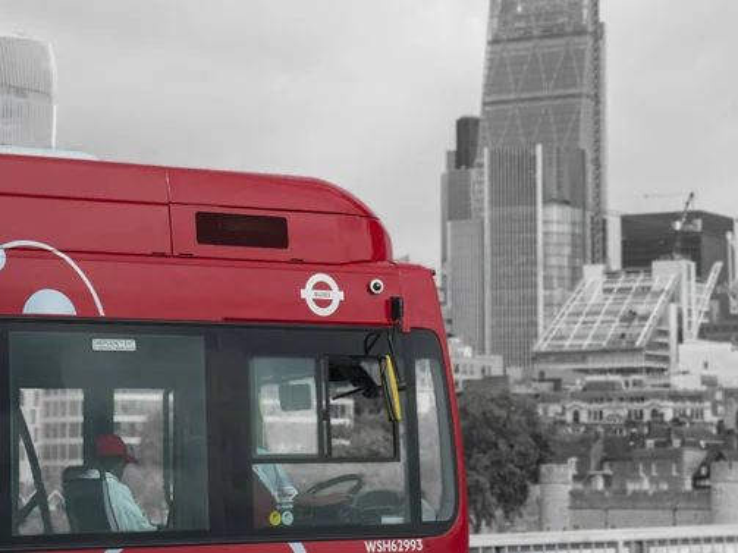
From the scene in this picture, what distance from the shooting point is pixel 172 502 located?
36.5 ft

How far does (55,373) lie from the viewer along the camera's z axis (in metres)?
10.8

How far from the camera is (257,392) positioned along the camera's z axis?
37.7 ft

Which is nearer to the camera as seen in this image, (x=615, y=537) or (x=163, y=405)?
(x=163, y=405)

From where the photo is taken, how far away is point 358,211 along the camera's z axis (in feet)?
40.2

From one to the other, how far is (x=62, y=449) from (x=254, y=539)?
128 centimetres

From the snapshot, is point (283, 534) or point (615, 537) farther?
point (615, 537)

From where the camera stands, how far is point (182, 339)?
11.3 metres

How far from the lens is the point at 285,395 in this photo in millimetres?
11569

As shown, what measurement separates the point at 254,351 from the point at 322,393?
18.4 inches

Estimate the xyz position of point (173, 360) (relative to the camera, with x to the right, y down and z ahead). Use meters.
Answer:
(-1.11, 0.48, 11.26)

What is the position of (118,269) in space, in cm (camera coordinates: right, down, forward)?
(-143, -4, 1124)

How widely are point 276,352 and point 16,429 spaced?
171 cm

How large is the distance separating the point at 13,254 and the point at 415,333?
263 centimetres

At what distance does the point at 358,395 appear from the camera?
11884 mm

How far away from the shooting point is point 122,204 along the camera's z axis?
37.3 feet

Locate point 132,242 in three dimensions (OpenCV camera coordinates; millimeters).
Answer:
(-1358, -194, 11353)

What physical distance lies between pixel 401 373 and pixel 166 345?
1.57 m

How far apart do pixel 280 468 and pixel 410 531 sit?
977 mm

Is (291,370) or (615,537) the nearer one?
(291,370)

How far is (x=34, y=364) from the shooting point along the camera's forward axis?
1078cm
